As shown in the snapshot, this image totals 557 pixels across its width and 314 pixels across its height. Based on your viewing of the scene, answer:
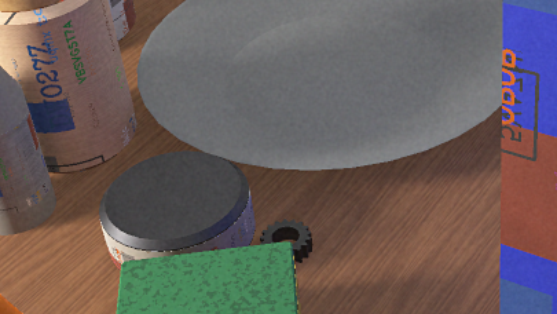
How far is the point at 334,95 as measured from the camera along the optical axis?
74.1 centimetres

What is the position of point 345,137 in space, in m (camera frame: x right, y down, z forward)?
(0.043, -0.013, 0.704)

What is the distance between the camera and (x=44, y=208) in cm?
67.6

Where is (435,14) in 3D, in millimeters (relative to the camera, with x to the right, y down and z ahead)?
(115, -104, 799)

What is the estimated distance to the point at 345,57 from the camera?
77.6cm

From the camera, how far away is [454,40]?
0.77m

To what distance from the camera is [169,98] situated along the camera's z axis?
73.5 centimetres

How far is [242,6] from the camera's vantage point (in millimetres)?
828

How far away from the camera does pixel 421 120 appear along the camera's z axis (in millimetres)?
703

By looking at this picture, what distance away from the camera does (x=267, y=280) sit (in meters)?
0.56
